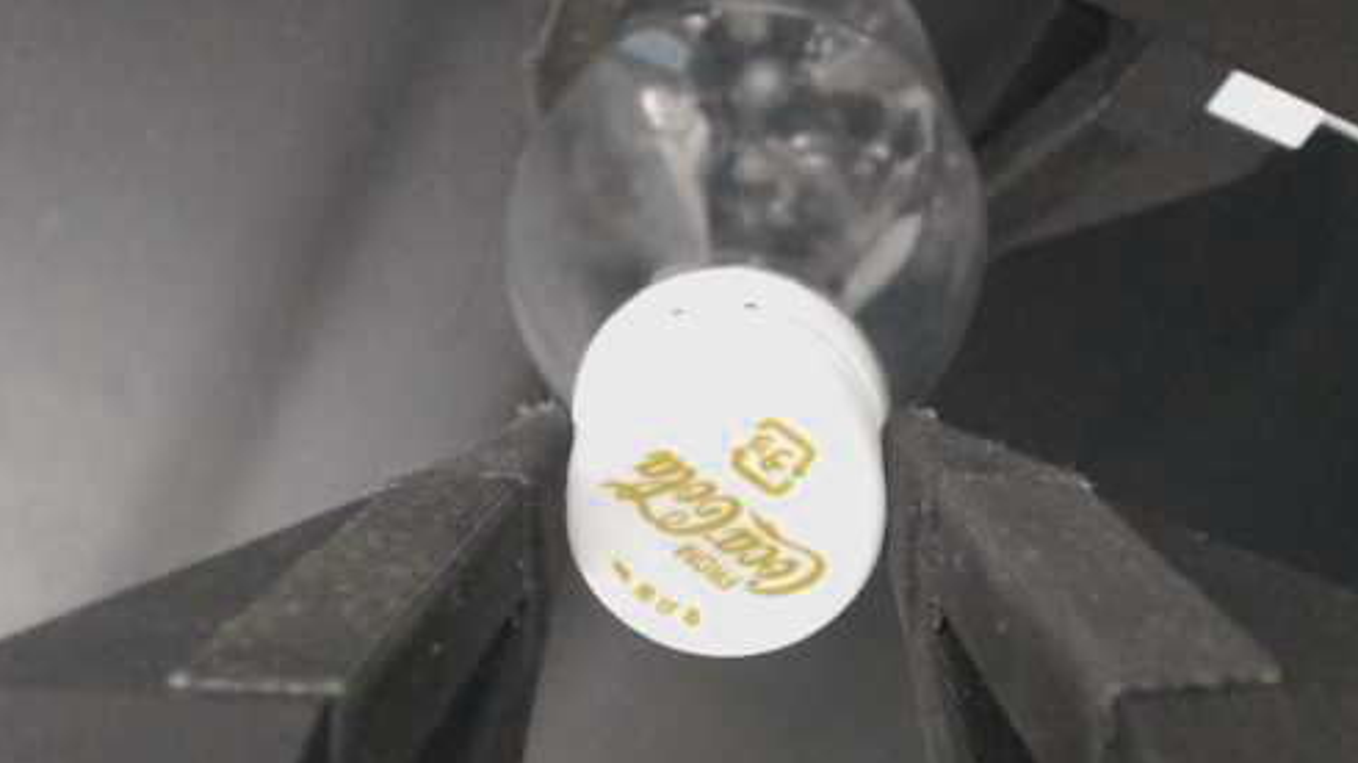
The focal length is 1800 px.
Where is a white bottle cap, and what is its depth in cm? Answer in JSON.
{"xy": [731, 399], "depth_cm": 14.8}
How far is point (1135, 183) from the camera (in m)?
0.24
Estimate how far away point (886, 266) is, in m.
0.19
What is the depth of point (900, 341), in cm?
19.9
